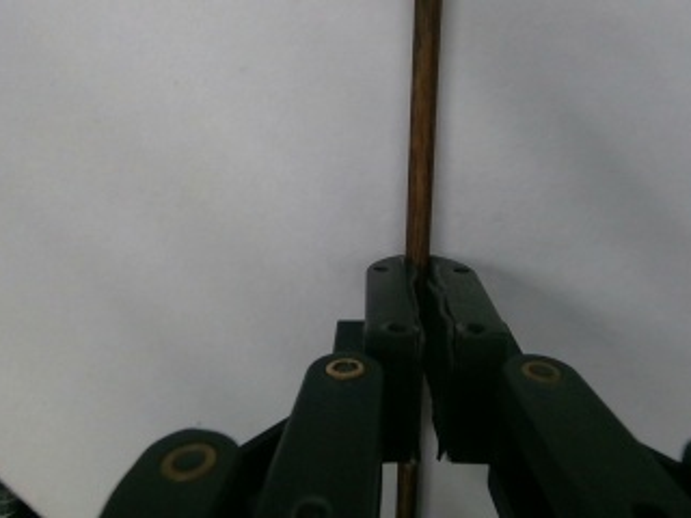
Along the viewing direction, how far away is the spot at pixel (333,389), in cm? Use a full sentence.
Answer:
Along the camera's viewing axis, the spot at pixel (333,389) is 6.6 centimeters out.
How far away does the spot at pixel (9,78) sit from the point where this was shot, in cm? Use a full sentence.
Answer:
From the look of it, the spot at pixel (9,78) is 11.4 centimeters from the camera.
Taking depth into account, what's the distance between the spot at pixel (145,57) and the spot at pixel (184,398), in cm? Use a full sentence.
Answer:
Between the spot at pixel (145,57) and the spot at pixel (184,398), the distance is 8.2 centimeters.
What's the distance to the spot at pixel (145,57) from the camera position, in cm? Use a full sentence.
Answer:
The spot at pixel (145,57) is at a depth of 10.8 centimeters.
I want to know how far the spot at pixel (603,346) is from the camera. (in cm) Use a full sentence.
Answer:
Along the camera's viewing axis, the spot at pixel (603,346) is 10.2 centimeters out.
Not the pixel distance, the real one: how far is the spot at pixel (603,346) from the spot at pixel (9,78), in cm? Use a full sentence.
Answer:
The spot at pixel (603,346) and the spot at pixel (9,78) sit about 15.1 centimeters from each other.
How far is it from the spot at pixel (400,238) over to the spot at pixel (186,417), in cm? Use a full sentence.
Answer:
distance from the spot at pixel (400,238) to the spot at pixel (186,417) is roughly 7.0 centimeters
